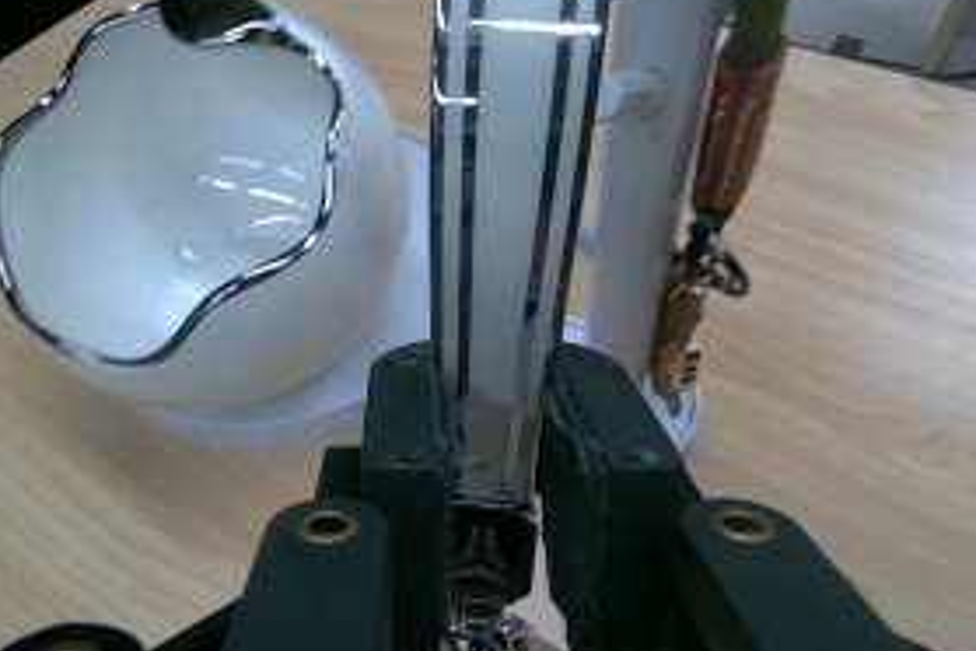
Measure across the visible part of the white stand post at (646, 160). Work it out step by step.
Real size ≈ 1.8 cm
Edge pixels: (603, 156), (690, 166)
Size in pixels = sqrt((690 - 603)^2 + (166 - 156)^2) = 88 px
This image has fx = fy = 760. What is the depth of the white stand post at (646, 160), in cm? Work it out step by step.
Depth = focal length * real size / size in pixels = 760 * 1.8 / 88 = 15.5 cm
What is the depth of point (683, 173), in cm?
16.6
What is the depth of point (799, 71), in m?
0.355
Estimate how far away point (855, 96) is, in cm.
34.1
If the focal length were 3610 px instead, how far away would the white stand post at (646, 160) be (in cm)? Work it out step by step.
Depth = focal length * real size / size in pixels = 3610 * 1.8 / 88 = 73.8 cm
